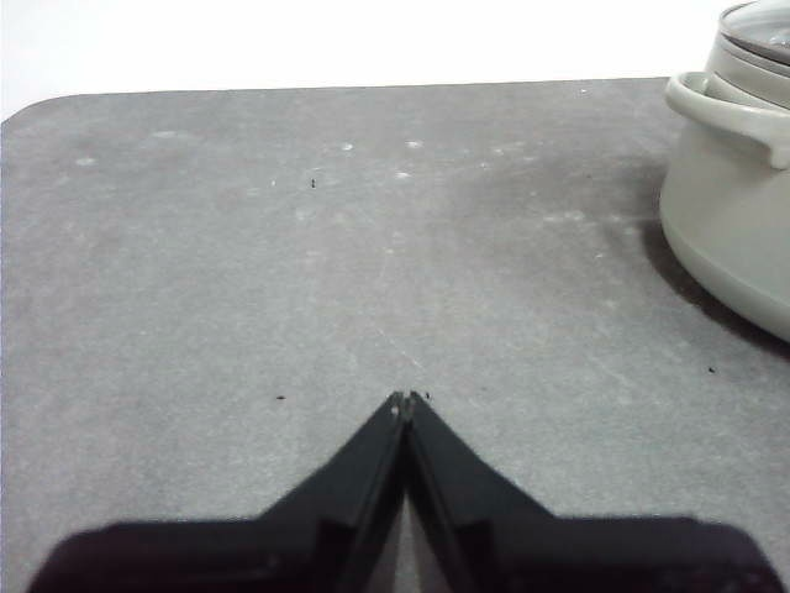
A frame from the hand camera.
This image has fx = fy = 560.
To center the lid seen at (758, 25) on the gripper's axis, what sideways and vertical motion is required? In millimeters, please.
right by 205; up by 105
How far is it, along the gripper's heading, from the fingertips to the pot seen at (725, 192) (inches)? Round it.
7
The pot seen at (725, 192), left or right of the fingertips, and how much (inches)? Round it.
right by 6
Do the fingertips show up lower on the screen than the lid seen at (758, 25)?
yes
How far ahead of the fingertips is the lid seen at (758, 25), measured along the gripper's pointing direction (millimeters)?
255
